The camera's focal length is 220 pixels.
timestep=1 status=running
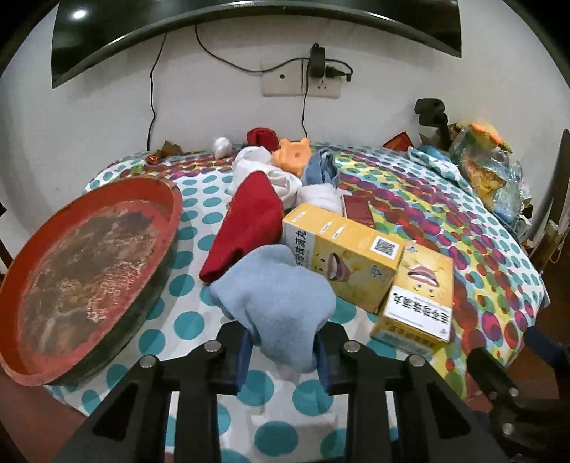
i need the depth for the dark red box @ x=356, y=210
8.0 inches.

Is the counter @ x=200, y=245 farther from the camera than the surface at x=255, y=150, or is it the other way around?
The surface at x=255, y=150.

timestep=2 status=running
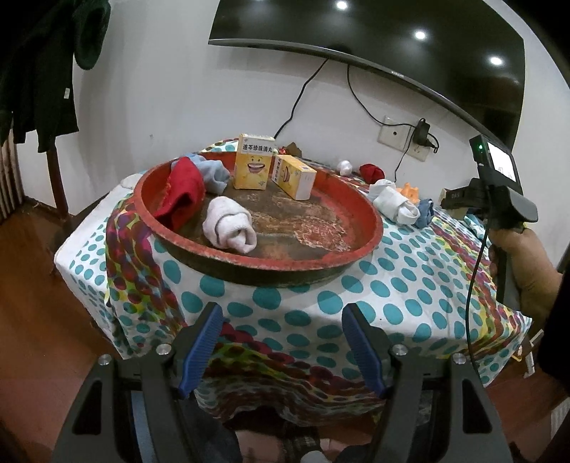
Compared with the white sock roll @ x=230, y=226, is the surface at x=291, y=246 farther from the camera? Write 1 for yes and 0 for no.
1

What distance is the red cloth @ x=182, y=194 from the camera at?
7.5 inches.

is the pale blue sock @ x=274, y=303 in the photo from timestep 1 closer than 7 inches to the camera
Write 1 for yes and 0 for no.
1

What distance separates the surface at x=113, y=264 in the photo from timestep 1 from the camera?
7.5 inches.

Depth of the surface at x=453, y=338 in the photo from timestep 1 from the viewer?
4.9 inches.

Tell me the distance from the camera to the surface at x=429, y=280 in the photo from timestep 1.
5.3 inches.

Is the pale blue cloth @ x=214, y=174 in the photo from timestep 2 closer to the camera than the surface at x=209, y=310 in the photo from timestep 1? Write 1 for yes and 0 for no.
0

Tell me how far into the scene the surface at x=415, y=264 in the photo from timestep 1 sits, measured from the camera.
5.8 inches.

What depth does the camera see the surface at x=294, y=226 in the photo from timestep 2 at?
11.1 inches.

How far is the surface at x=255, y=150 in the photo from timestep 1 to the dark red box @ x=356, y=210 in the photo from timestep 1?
5.9 inches.

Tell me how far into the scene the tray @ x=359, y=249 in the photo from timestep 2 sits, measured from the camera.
7.6 inches.

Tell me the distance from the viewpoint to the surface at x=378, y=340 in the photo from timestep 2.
3.1 inches.

